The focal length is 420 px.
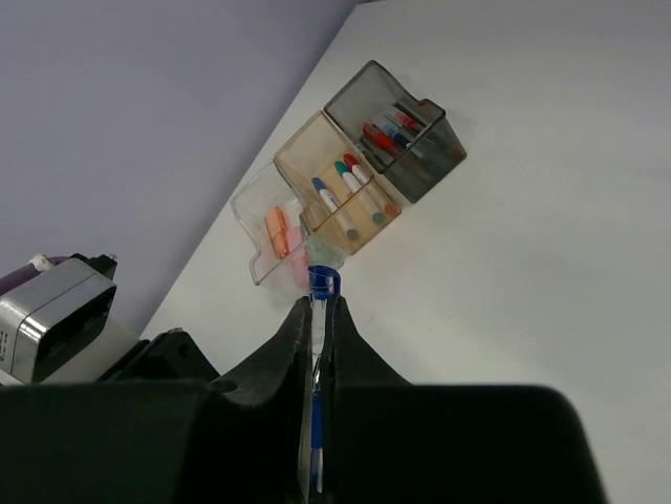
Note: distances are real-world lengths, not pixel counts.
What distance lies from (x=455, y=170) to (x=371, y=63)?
16.5cm

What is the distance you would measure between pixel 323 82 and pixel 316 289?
0.576 m

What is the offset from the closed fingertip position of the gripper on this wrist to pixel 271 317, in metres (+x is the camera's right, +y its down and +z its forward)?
(-0.072, 0.053, 0.330)

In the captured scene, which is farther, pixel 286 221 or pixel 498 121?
pixel 286 221

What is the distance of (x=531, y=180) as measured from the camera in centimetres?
35.6

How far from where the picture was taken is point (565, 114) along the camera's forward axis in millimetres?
364

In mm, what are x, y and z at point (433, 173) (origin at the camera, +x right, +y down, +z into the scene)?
(94, -79, 405)

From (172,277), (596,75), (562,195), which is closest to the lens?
(562,195)

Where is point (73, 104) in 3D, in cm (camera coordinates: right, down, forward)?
(-33.4, -19.0, 51.8)

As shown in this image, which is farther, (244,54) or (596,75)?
(244,54)

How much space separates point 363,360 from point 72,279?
14.3cm

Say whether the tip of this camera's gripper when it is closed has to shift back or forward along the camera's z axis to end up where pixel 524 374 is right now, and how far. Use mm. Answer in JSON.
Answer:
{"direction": "forward", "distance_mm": 143}

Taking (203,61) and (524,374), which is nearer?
(524,374)

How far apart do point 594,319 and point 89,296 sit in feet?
0.987

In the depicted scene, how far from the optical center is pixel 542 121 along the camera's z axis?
14.77 inches

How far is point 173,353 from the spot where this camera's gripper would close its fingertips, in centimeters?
10.4

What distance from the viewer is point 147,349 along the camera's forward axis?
0.688 feet

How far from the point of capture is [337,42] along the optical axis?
679mm

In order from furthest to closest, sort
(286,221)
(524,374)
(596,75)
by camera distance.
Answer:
(286,221), (596,75), (524,374)

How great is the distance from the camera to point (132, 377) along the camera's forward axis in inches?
7.67

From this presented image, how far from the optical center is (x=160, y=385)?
3.5 centimetres

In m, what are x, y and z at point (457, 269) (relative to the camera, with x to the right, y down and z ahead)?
(0.105, 0.012, 0.362)

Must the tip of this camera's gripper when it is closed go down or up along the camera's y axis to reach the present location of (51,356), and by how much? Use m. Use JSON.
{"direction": "down", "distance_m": 0.023}

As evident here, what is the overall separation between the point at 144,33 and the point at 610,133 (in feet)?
1.812

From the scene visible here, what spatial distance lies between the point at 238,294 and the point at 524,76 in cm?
41.0

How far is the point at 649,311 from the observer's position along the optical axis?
264 mm

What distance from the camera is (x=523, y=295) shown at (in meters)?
0.317
